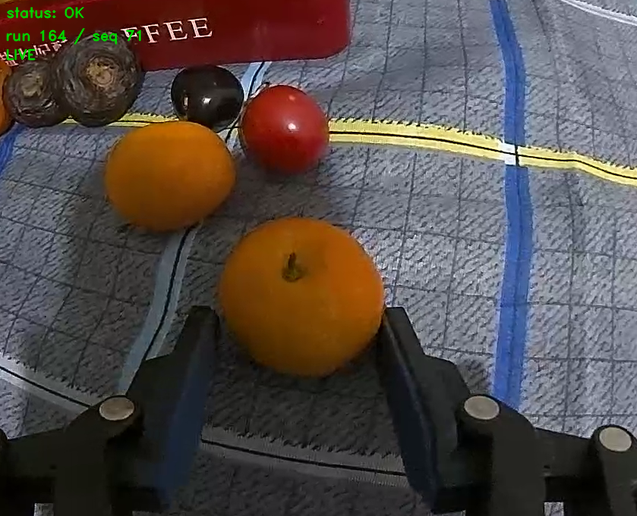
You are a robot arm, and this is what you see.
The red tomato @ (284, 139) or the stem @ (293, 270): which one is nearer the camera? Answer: stem
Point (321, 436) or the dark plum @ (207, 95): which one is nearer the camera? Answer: point (321, 436)
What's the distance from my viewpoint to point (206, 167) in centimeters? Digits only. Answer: 12.9
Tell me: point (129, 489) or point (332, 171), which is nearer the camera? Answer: point (129, 489)
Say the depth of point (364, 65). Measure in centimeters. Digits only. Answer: 17.7
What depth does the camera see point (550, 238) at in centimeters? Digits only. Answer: 13.9
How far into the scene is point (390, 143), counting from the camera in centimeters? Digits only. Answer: 15.8
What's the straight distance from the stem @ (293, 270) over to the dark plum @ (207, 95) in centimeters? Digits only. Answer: 7.9
